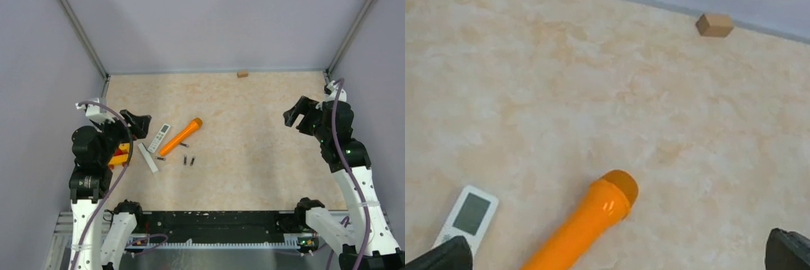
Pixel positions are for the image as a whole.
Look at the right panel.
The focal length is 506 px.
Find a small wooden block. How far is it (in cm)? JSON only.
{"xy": [714, 24], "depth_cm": 74.9}
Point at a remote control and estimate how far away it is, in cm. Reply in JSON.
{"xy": [469, 216], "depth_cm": 45.3}
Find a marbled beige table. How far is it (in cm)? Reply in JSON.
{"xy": [777, 132], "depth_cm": 72.8}
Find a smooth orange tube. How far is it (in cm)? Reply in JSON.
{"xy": [545, 265], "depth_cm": 44.8}
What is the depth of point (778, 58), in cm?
82.1
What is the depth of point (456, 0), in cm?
58.9
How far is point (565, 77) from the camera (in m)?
0.604
